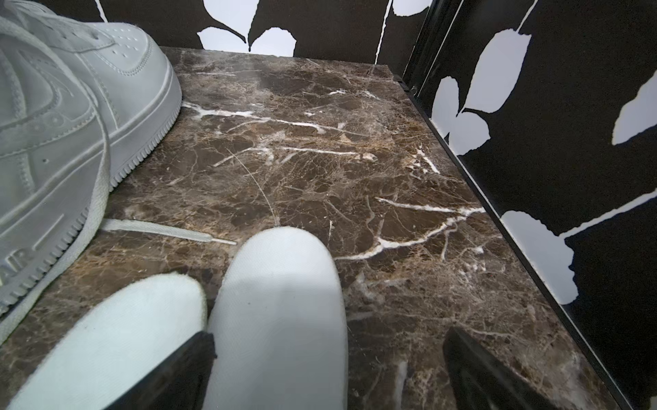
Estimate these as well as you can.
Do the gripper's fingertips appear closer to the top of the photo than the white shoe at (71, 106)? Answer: no
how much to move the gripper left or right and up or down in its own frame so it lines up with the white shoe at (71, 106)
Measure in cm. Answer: 16.0 left / 7.8 up
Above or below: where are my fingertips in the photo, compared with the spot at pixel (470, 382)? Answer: above
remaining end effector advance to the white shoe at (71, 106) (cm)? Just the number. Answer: 9.2
